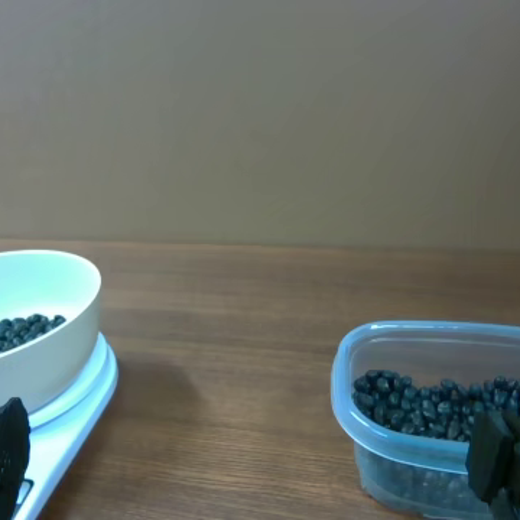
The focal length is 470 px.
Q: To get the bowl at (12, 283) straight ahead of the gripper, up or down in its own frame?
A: down
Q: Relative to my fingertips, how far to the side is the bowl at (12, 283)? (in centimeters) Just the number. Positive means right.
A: -21.0
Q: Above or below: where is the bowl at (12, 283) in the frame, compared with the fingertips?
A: above
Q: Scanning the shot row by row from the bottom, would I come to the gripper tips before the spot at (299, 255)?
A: yes
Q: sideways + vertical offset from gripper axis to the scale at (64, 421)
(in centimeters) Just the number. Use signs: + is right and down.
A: -13.6, 16.7
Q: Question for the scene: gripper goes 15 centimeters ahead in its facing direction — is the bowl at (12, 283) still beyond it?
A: yes
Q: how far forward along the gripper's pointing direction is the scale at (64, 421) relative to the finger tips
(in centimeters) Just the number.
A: 17.7
